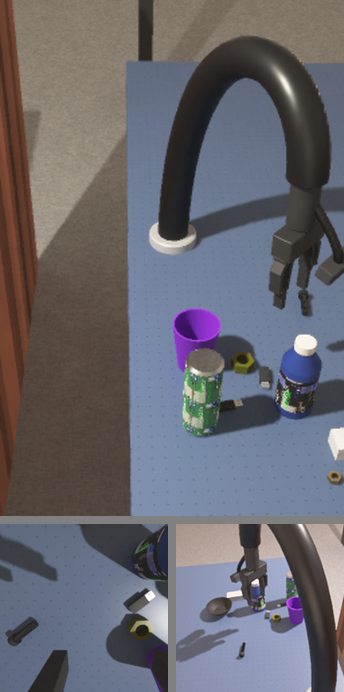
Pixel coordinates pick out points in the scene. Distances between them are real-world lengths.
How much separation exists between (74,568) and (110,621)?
101mm

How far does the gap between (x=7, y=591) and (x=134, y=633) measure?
0.210 m

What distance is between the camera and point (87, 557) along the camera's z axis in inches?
7.34

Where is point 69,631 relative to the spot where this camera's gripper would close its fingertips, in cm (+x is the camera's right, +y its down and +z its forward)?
(-4.1, 0.6, 13.7)

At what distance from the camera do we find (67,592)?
202 mm

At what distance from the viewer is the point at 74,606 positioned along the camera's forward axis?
0.677 ft

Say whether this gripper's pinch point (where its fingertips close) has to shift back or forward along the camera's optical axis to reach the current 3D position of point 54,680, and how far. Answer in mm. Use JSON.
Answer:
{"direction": "back", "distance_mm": 22}

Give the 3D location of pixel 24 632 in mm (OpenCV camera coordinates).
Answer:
(-94, 39, 209)

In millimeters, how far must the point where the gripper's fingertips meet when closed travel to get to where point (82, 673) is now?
181

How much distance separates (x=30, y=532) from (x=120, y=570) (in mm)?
141

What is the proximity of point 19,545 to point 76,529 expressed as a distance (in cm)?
8.6

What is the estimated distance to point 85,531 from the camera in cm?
17.8

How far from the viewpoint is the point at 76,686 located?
0.806 feet

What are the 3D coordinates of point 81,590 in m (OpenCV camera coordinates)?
(-0.004, -0.027, 0.199)

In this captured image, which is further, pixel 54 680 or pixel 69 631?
pixel 69 631

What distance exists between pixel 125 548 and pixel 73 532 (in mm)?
77

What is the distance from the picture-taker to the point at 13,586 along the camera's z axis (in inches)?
8.11

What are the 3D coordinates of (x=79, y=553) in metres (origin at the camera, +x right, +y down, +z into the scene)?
(-0.006, -0.080, 0.186)

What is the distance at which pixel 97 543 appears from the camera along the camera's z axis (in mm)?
181

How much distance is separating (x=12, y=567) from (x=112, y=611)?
6.61 inches

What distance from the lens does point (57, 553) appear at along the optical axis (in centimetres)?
18.9

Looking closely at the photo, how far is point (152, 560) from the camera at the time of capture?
0.385ft

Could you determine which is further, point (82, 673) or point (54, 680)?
point (82, 673)
